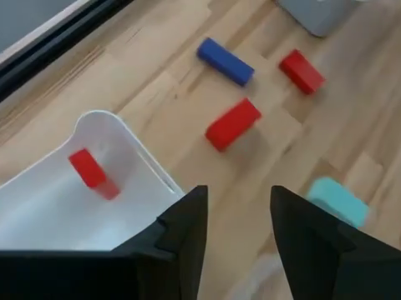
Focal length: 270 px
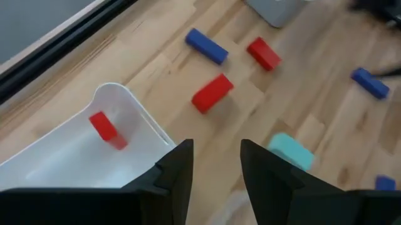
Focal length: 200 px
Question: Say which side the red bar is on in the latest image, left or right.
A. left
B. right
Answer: A.

